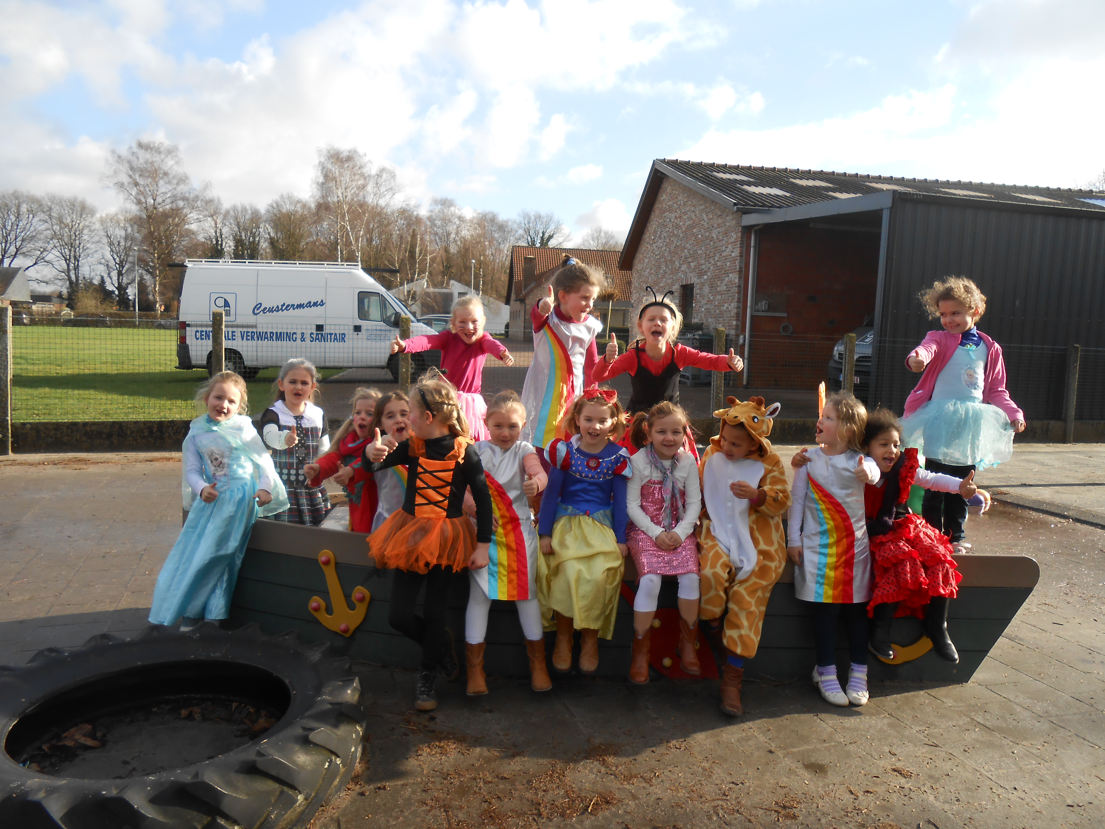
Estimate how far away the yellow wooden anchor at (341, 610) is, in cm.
313.3
